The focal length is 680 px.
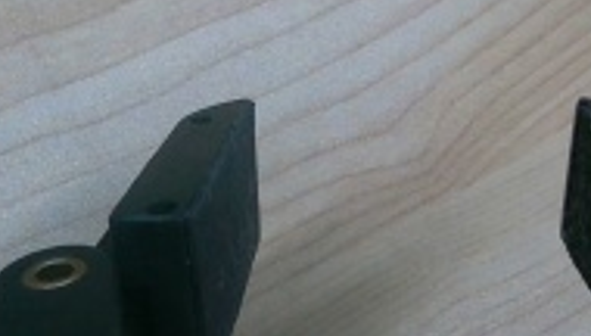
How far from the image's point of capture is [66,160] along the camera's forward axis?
12.7 centimetres

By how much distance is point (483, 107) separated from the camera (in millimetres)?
148

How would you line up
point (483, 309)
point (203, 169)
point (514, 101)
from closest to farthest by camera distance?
point (203, 169) → point (483, 309) → point (514, 101)

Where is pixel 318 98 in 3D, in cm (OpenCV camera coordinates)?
(0.5, -1.5, 14.2)

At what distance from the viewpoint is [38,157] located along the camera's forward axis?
12.6 centimetres

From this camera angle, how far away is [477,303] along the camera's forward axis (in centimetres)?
12.9

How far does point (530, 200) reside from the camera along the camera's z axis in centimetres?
14.1

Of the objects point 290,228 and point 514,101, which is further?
point 514,101

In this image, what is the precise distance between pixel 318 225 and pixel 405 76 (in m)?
0.04

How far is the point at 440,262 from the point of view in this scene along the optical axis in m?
0.13

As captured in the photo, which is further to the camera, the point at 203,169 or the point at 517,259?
the point at 517,259

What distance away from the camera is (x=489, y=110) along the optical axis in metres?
0.15

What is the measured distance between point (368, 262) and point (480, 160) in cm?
3.5

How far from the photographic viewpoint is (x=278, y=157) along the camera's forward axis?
0.442 feet

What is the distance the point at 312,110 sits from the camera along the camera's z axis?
140mm

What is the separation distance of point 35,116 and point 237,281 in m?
0.06

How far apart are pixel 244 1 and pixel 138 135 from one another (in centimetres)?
3.9

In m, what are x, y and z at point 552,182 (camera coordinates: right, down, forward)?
(0.057, 0.003, 0.144)

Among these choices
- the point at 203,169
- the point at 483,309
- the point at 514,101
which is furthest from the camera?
the point at 514,101

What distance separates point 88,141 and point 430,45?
76mm

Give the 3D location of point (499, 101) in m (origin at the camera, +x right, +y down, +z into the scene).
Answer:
(0.047, -0.015, 0.150)

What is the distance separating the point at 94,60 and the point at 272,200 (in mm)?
44
